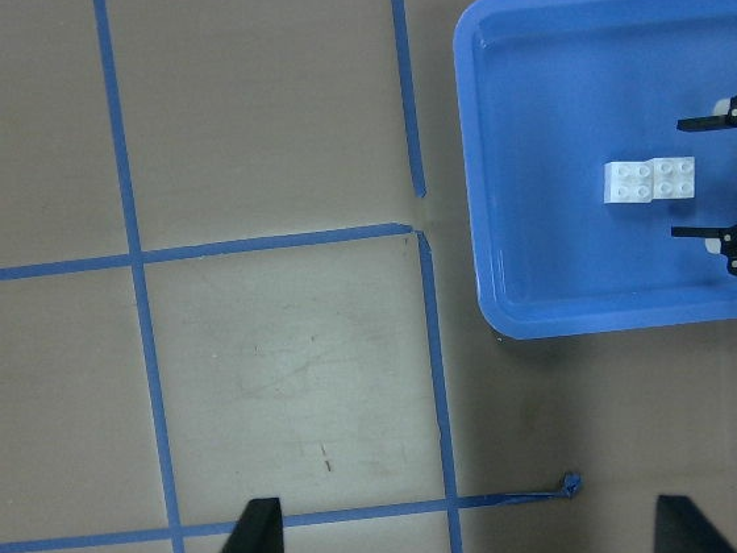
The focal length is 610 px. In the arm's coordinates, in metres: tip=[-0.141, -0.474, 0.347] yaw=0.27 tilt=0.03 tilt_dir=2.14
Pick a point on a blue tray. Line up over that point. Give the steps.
Blue tray: pixel (577, 77)
Where the gripper would land: (443, 320)
Offset right in the picture ~ 0.111 m
Offset up in the picture ~ 0.199 m
Picture right, in the arm's axes = (cos(yaw), sin(yaw)) = (cos(0.27), sin(0.27)) = (0.964, 0.267)
Picture up, in the arm's axes = (-sin(yaw), cos(yaw)) = (-0.267, 0.964)
Move = offset right * picture right + offset up * picture up = 0.111 * (0.964, 0.267) + 0.199 * (-0.267, 0.964) = (0.054, 0.221) m
New position = tip + move = (-0.141, -0.474) + (0.054, 0.221) = (-0.087, -0.253) m
Distance to move = sqrt(0.054**2 + 0.221**2) = 0.228 m
Lined up before moving (within 0.02 m)? 0.228 >= 0.02, so no
